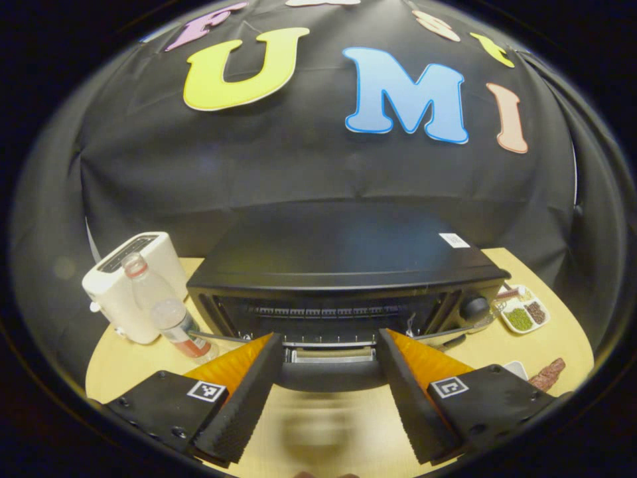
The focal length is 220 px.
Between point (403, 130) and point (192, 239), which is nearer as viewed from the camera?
point (403, 130)

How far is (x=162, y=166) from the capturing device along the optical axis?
0.424 meters

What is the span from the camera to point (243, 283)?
7.10 inches

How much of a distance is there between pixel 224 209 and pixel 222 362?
18.61 inches

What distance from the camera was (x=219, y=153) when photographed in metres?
0.427

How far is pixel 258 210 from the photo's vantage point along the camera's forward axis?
0.359 meters

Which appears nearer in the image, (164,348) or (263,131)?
(164,348)

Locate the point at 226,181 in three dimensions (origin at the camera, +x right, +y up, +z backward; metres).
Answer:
(-0.222, 0.158, -0.462)

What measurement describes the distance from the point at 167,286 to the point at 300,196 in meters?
0.362

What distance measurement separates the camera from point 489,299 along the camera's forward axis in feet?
0.610

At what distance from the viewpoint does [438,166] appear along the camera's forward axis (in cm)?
45.8

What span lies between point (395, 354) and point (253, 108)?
1.763 ft

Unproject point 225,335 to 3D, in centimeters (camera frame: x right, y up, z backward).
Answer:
(-12.2, -14.1, -23.0)

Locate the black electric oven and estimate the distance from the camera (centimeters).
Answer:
(344, 255), 21.7 centimeters

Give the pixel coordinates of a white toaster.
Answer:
(124, 286)

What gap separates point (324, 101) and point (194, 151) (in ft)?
1.109

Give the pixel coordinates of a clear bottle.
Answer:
(174, 318)

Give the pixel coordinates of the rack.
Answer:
[330,315]

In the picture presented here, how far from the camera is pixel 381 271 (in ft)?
0.623

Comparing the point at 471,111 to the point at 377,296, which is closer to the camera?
the point at 377,296

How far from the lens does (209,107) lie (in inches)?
14.14
